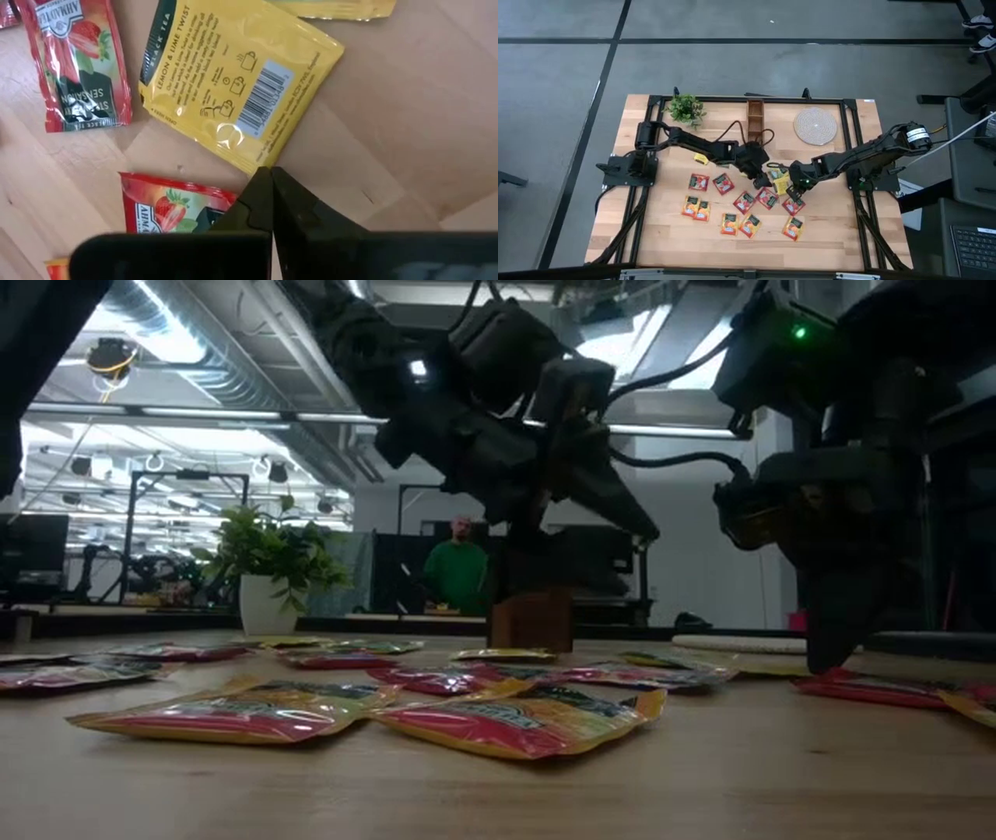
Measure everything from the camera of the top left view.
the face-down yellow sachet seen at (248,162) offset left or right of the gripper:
1.0cm left
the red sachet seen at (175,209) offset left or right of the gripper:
4.8cm left
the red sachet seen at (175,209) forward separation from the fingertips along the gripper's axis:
1.2cm
